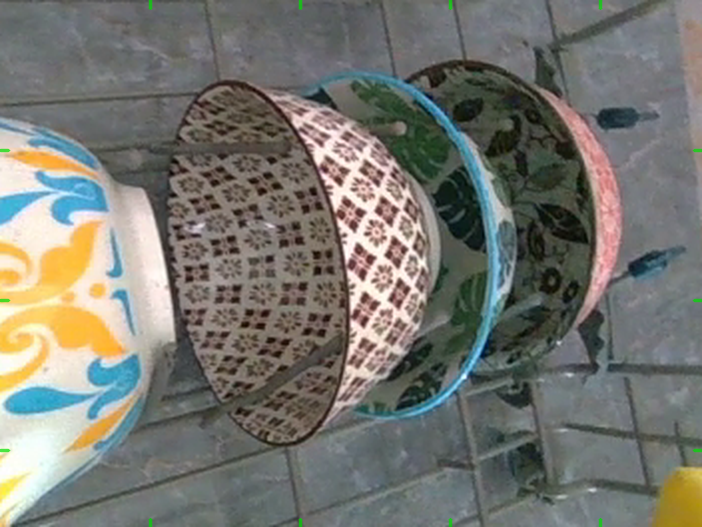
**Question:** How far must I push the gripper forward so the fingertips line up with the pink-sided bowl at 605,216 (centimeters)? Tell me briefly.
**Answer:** Around 15.5 cm to go.

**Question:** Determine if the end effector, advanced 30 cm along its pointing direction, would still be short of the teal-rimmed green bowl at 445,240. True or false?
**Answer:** False.

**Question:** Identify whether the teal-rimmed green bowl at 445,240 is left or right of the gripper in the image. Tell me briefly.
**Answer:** Right, that's it.

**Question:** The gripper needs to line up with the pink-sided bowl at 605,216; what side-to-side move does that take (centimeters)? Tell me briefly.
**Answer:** 10.6 cm to the right or so.

